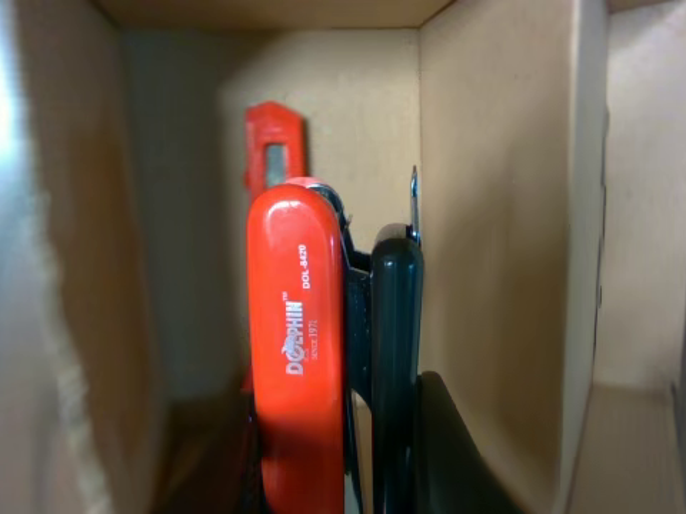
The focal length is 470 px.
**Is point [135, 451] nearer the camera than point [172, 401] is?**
yes

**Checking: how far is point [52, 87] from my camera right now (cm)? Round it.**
13cm

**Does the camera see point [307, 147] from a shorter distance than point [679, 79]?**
yes

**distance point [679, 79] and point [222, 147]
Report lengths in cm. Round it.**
24cm

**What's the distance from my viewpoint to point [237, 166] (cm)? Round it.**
21cm

